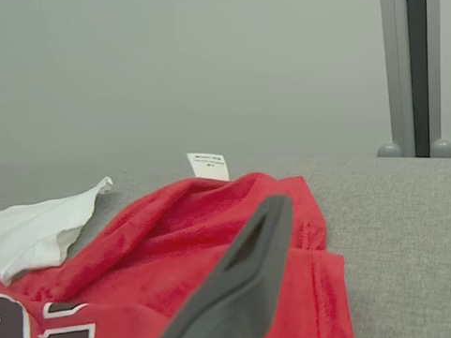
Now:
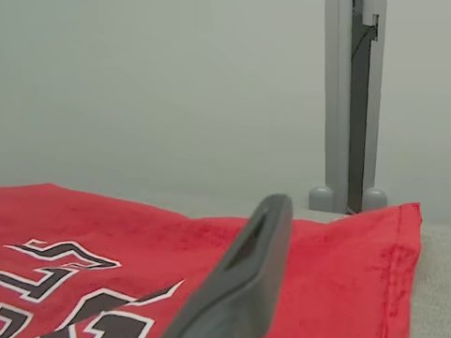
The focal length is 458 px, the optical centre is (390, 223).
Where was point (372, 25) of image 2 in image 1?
out of view
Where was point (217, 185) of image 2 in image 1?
[287, 155]
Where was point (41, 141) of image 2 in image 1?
[123, 133]
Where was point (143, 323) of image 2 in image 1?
hidden
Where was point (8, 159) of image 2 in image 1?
[95, 154]
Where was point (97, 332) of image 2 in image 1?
hidden
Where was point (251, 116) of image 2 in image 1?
[314, 82]
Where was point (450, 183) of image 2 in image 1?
out of view
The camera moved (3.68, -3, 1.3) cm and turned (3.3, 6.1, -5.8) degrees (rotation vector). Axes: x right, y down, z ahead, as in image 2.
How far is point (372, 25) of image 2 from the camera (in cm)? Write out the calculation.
In image 1: out of view, so can't triangulate
Depth ≈ 61.8 cm
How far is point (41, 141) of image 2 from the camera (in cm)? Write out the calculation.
In image 1: (123, 133)
Lens distortion: too large to triangulate
Depth ≈ 73.7 cm
